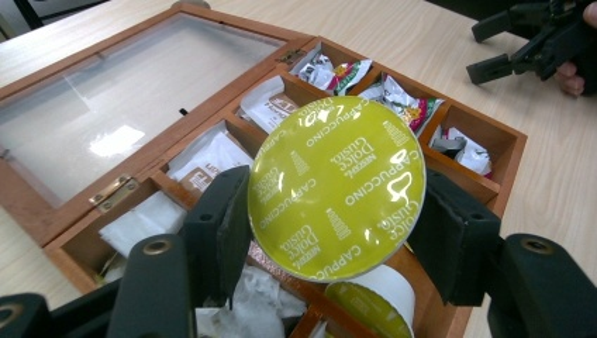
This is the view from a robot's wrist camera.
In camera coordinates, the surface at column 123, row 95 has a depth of 0.281 m.
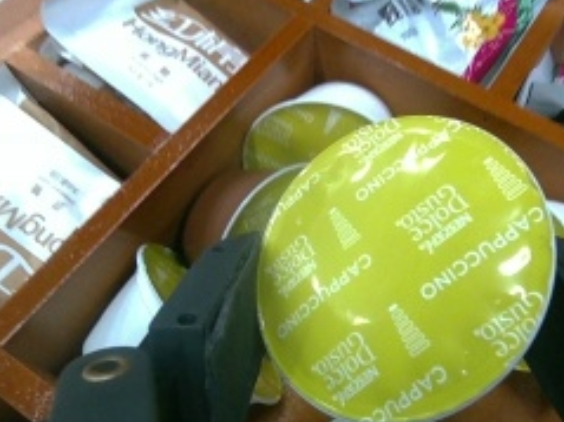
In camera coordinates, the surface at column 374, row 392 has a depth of 0.069 m.
